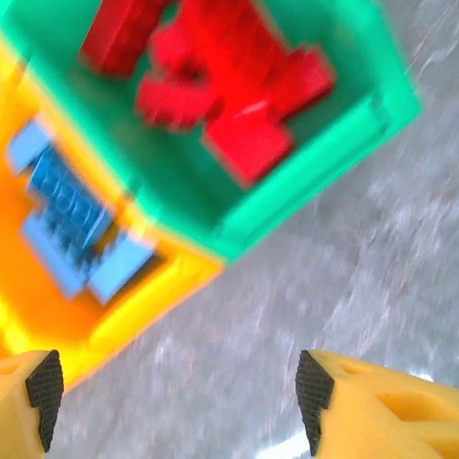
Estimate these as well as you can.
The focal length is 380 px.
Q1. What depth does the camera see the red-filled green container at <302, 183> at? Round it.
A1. 19 centimetres

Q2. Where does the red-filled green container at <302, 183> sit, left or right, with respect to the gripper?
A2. right

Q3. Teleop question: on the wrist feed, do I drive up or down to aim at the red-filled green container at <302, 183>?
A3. up

